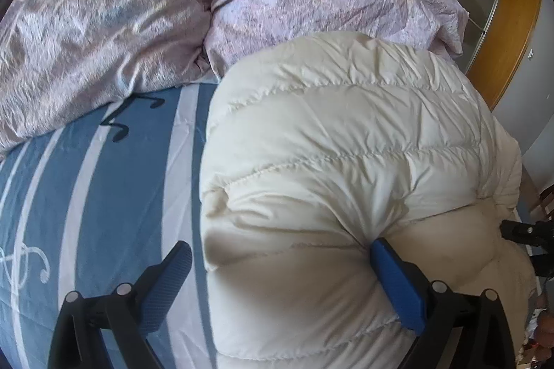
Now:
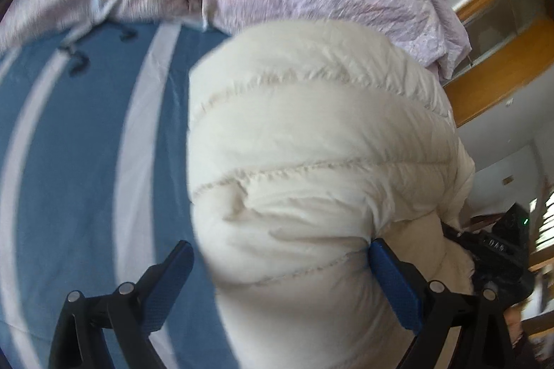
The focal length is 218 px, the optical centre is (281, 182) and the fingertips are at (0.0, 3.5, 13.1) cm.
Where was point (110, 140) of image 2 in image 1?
[155, 184]
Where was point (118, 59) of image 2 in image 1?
[152, 123]
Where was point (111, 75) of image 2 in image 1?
[149, 136]
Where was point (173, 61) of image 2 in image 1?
[197, 114]
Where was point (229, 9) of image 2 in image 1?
[233, 60]
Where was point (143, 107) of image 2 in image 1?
[178, 155]
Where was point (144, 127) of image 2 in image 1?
[181, 170]
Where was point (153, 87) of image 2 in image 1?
[184, 139]
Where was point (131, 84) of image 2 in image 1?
[168, 140]
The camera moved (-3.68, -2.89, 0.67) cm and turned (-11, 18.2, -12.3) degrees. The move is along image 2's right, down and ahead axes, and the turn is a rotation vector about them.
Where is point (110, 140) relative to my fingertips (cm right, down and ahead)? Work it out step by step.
Same point in image 1: (155, 184)
Lens distortion: too large to triangulate
Depth by eye ≈ 13.0 cm
Right of the camera ≈ -13.6 cm
Down from the camera ≈ -3.4 cm
Offset = (right, down, depth) - fingertips = (-13.6, -3.4, 13.0) - (0.0, 3.5, 13.1) = (-13.6, -6.9, -0.1) cm
If I closed now, would that point be between the fingertips? no
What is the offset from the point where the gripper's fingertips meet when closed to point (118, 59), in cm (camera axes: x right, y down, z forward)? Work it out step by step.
Same point in image 1: (152, 123)
Lens distortion: too large to triangulate
Depth by eye ≈ 15.0 cm
Right of the camera ≈ -17.0 cm
Down from the camera ≈ -12.8 cm
Offset = (right, down, depth) - fingertips = (-17.0, -12.8, 15.0) - (0.0, 3.5, 13.1) = (-17.0, -16.3, 1.9) cm
If I closed now, would that point be between the fingertips? no
